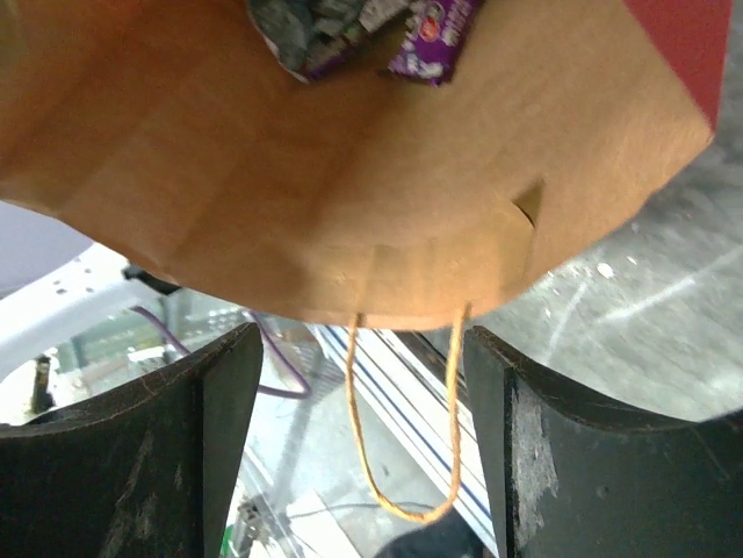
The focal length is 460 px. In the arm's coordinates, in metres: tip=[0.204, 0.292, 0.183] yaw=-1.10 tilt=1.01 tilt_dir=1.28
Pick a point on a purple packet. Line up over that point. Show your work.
Purple packet: pixel (439, 23)
Spot straight below the gripper: (603, 256)
Error right in the image ~ -0.091 m
Error up in the image ~ 0.128 m
Image right, in the arm's axes = (cos(yaw), sin(yaw)) = (cos(-1.10), sin(-1.10)) = (0.454, -0.891)
Image up, in the arm's axes = (-sin(yaw), cos(yaw)) = (0.891, 0.454)
Move = error right * image right + error up * image up = -0.091 * (0.454, -0.891) + 0.128 * (0.891, 0.454) = (0.073, 0.139) m
Goal = tip + move = (0.204, 0.292) + (0.073, 0.139) = (0.277, 0.431) m
Length of the move = sqrt(0.073**2 + 0.139**2) = 0.157 m
Lined up before moving (within 0.02 m)? 0.157 >= 0.02, so no
